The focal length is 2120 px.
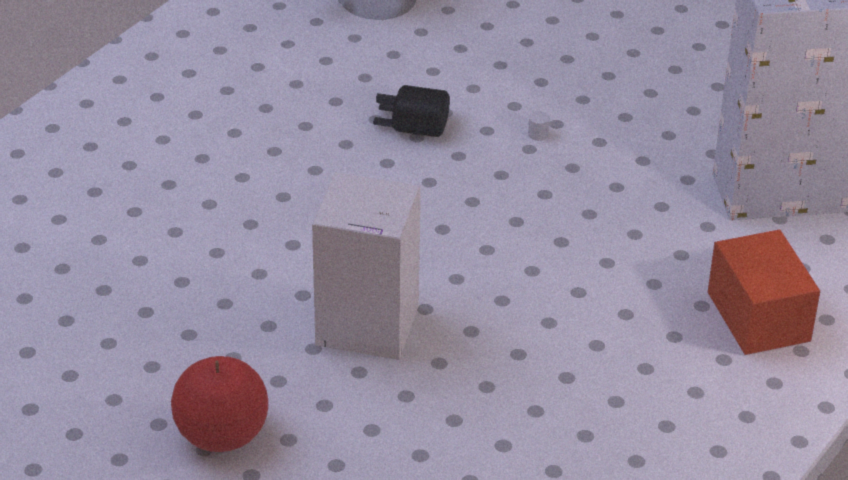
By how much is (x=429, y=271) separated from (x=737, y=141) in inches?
10.83

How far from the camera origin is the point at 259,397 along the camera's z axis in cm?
155.2

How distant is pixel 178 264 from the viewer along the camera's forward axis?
5.698ft

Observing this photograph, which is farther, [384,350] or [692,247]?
[692,247]

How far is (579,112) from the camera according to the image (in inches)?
74.81

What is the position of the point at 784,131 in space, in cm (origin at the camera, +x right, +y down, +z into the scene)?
(29.5, -8.9, 173.2)

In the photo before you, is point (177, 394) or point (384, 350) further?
point (384, 350)

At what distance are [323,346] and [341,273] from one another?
0.268 ft

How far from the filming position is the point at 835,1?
5.462ft

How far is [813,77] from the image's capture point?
5.573 feet

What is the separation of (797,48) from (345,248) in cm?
39.8

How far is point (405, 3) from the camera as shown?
78.99 inches

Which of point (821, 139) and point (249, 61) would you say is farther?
point (249, 61)

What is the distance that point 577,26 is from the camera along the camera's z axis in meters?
2.002

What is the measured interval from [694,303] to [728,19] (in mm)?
407

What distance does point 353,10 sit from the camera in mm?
2008

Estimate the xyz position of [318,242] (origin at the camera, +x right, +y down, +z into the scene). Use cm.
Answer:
(-7.9, 0.2, 159.4)
